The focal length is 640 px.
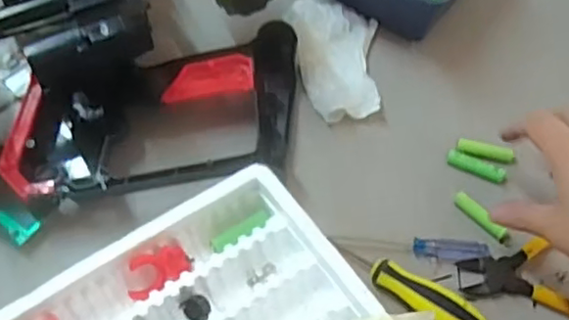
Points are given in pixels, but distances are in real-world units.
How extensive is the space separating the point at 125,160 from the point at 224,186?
9.4cm

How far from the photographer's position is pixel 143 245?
0.412 meters

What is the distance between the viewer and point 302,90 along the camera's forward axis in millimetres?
507

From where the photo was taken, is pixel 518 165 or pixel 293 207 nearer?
pixel 293 207

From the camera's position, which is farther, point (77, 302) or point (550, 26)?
point (550, 26)

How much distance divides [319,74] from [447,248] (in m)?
0.167

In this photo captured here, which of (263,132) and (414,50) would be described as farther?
(414,50)

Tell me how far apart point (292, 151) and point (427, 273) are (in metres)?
0.136

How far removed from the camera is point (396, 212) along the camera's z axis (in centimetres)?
44.9

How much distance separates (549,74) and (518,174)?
114 mm

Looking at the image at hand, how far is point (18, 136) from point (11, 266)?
0.088 m

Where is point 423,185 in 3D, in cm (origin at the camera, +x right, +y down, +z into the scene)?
(10.3, 1.9, 46.5)

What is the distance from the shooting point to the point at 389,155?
1.566ft

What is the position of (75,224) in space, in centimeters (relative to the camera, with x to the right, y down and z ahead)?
(-14.5, 4.5, 45.7)

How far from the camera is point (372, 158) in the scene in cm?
47.5

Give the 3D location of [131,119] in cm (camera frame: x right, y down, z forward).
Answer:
(-11.3, -3.0, 48.6)

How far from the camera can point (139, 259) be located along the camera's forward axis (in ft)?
1.321

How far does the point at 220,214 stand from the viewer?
0.430 metres

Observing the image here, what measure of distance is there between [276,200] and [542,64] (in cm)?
27.2

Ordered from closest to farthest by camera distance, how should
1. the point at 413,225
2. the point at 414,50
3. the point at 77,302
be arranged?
the point at 77,302
the point at 413,225
the point at 414,50

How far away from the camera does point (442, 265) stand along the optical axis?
0.425 meters

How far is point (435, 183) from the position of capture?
467 millimetres

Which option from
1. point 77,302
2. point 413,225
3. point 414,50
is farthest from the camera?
point 414,50
